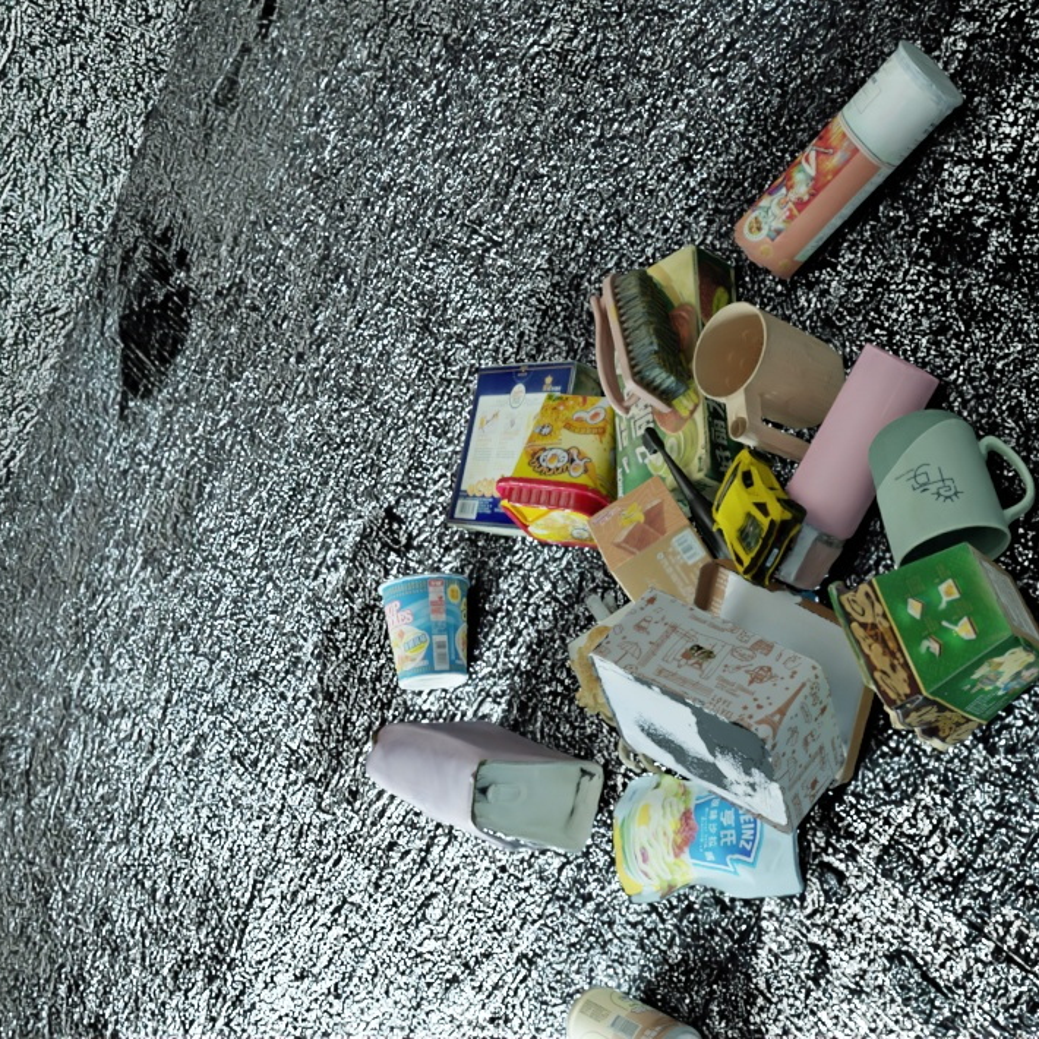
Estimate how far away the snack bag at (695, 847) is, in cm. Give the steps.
Edges: (612, 838), (797, 838)
Physical size ≈ 15.3 cm
Size in pixels = 797 - 612 = 185 px
Focal length ≈ 1340 px
Distance from the camera = focal length · physical size / size in pixels = 1340 · 15.3 / 185 = 110.8 cm
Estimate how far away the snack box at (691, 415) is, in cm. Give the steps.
Edges: (678, 249), (683, 500)
Physical size ≈ 23.4 cm
Size in pixels = √((683 - 678)² + (500 - 249)²) = 251 px
Distance from the camera = focal length · physical size / size in pixels = 1340 · 23.4 / 251 = 124.9 cm
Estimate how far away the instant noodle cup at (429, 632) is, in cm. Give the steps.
Edges: (424, 574), (424, 690)
Physical size ≈ 12.4 cm
Size in pixels = 690 - 574 = 116 px
Distance from the camera = focal length · physical size / size in pixels = 1340 · 12.4 / 116 = 143.2 cm
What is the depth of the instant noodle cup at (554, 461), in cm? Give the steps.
Edges: (554, 393), (554, 544)
Physical size ≈ 14.4 cm
Size in pixels = 544 - 393 = 151 px
Distance from the camera = focal length · physical size / size in pixels = 1340 · 14.4 / 151 = 127.8 cm
